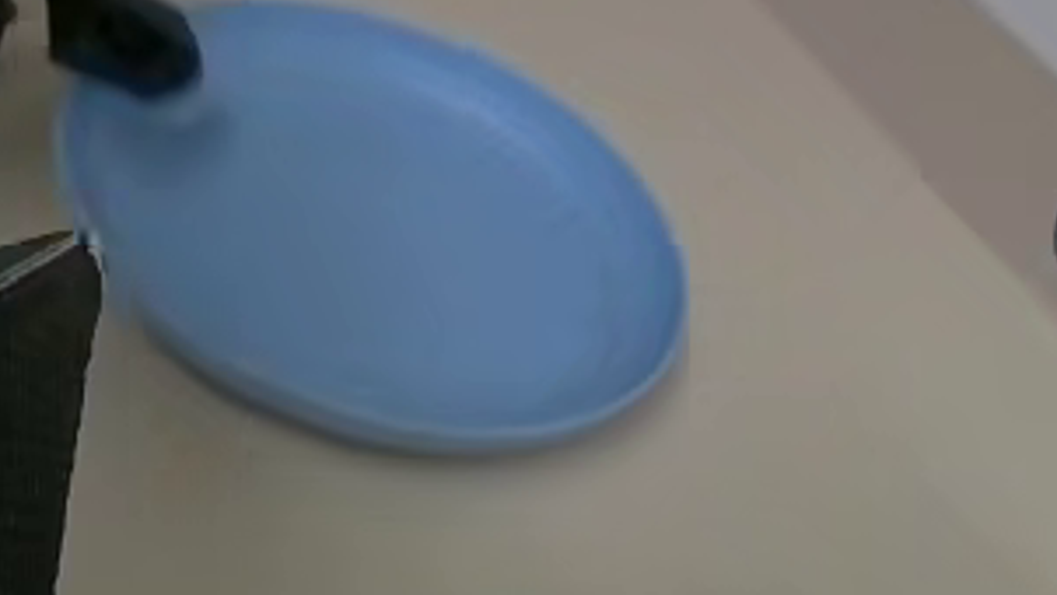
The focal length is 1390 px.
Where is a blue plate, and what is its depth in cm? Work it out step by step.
Position in the image: (453, 225)
Endpoints: (60, 117), (682, 344)
Size in pixels = √((682 − 60)² + (344 − 117)²) = 662 px
Actual size ≈ 19.4 cm
Depth = focal length × actual size ÷ size in pixels = 1390 × 19.4 ÷ 662 = 40.7 cm
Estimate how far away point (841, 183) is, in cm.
56.8
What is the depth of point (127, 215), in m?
0.384
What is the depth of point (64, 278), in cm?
9.5
